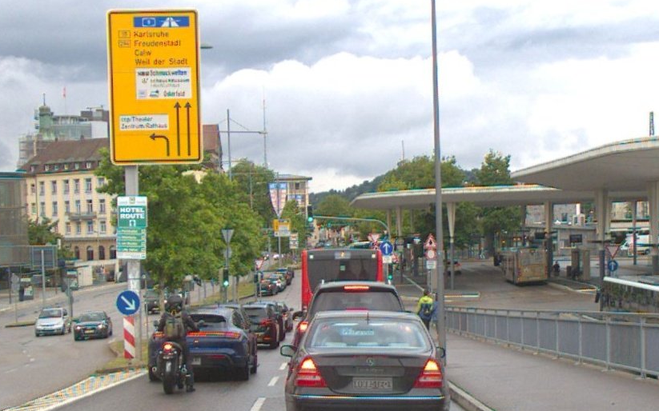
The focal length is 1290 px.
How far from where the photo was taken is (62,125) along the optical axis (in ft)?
107

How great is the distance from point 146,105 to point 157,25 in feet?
6.35

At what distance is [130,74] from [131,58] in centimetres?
38

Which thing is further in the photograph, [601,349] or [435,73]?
[435,73]

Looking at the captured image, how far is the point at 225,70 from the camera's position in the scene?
3303 cm

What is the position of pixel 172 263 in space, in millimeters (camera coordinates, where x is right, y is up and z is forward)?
(-5186, -1828, 42851)

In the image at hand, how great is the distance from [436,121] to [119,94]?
9399 millimetres

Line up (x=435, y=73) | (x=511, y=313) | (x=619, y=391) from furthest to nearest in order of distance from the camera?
(x=511, y=313) → (x=435, y=73) → (x=619, y=391)

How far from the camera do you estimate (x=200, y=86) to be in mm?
33154

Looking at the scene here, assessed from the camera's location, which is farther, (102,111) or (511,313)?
(511,313)

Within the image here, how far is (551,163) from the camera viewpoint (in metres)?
58.1

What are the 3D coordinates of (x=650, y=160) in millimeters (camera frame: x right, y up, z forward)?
(11343, 1528, 45591)

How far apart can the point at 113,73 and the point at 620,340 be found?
16.1 meters

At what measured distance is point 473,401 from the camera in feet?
59.1

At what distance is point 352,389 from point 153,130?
21.4m

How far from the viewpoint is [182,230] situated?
53214 mm

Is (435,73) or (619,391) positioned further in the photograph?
(435,73)

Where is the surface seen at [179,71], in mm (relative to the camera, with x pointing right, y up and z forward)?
(-3775, 3222, 33142)

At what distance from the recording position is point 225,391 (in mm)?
21921

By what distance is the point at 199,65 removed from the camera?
109ft

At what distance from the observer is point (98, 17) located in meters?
32.9

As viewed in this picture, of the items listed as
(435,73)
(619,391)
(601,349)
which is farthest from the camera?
(435,73)

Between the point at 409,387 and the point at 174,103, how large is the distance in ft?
70.9
